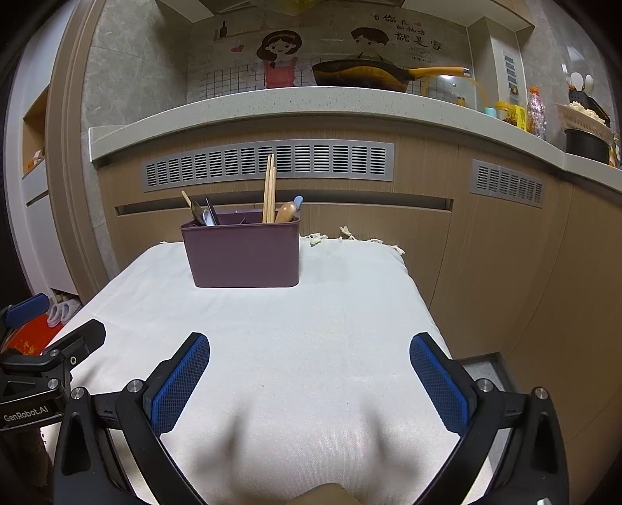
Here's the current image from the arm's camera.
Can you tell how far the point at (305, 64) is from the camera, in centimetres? 74.3 centimetres
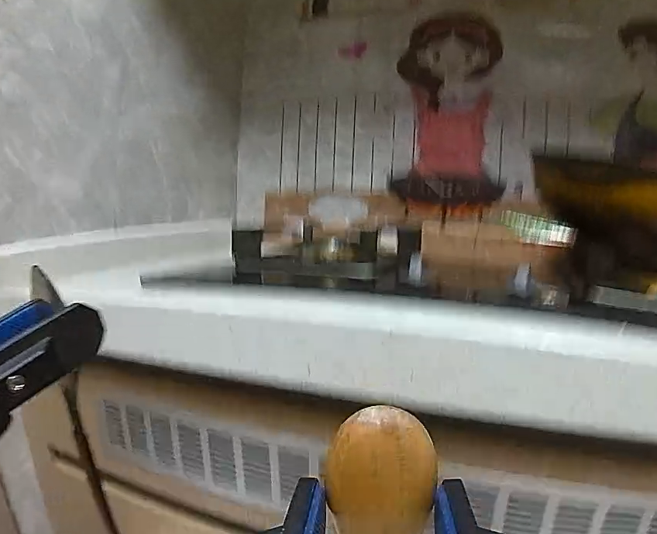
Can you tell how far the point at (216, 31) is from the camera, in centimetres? 89.6 centimetres
